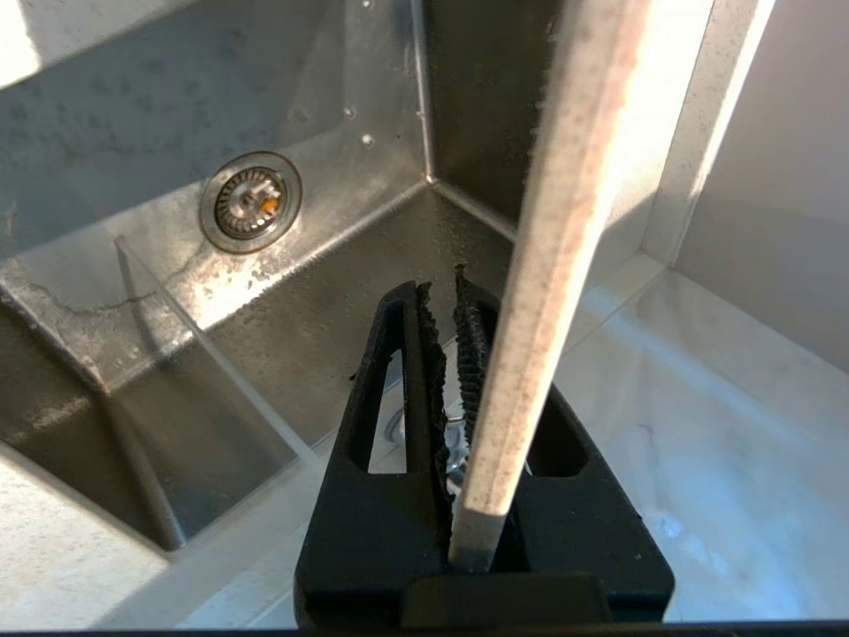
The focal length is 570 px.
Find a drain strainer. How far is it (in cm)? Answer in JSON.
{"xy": [250, 197], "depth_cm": 60.1}
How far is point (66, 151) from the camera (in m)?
0.459
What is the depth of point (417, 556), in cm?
7.3
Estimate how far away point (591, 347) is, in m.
0.744
